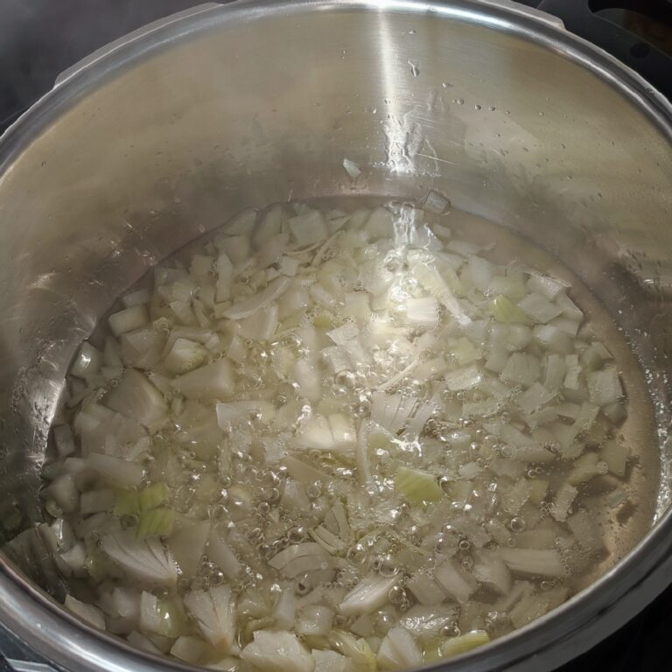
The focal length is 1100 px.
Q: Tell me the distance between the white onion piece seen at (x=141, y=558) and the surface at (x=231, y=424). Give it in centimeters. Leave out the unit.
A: 5.8
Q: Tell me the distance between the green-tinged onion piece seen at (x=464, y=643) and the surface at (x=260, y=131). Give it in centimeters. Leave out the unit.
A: 22.5
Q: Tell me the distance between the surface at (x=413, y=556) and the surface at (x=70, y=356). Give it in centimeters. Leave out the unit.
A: 16.5
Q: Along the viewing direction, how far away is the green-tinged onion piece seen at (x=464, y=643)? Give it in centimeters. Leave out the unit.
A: 33.5
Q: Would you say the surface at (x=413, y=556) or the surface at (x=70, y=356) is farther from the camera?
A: surface at (x=70, y=356)
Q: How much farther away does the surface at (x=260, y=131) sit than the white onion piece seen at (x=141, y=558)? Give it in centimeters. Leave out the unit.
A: 8.5
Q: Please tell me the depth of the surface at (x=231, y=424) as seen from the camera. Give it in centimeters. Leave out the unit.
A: 39.7
